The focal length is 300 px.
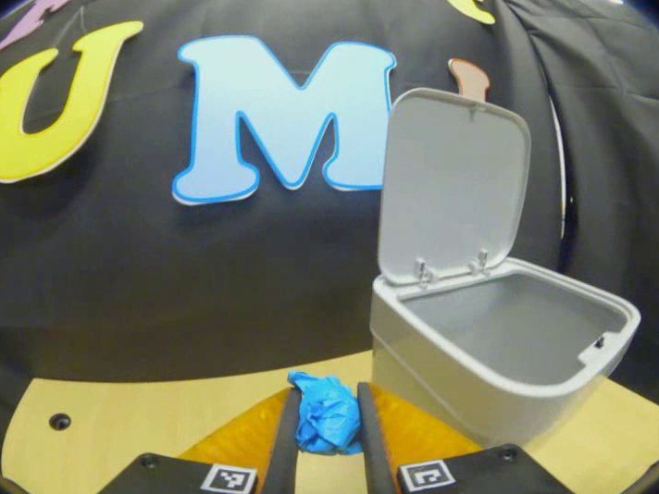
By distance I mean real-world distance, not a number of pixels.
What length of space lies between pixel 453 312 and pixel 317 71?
1.503 feet

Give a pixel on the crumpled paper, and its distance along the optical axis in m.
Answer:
[328, 413], 0.116 m

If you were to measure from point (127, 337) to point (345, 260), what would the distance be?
422mm

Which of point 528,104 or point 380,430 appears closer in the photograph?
point 380,430

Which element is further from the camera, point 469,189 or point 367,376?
point 367,376

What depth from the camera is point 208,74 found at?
352mm

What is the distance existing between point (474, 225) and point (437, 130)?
0.397 ft

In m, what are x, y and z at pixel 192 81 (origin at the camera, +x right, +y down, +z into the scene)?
(-0.207, -0.290, 0.351)

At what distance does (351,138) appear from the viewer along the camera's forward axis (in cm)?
46.0

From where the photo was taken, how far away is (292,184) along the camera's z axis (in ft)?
1.460

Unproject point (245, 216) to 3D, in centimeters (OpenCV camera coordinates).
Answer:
(-12.6, -5.4, 43.1)

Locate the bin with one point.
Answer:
(502,351)

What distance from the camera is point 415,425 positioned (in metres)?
0.091

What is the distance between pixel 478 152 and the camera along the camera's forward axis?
0.256 meters

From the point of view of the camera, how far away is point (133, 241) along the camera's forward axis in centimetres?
37.9

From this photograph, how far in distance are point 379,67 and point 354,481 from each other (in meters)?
0.740

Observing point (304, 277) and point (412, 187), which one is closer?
point (412, 187)

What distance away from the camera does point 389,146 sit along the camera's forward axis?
0.750ft

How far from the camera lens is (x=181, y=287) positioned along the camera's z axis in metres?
0.425
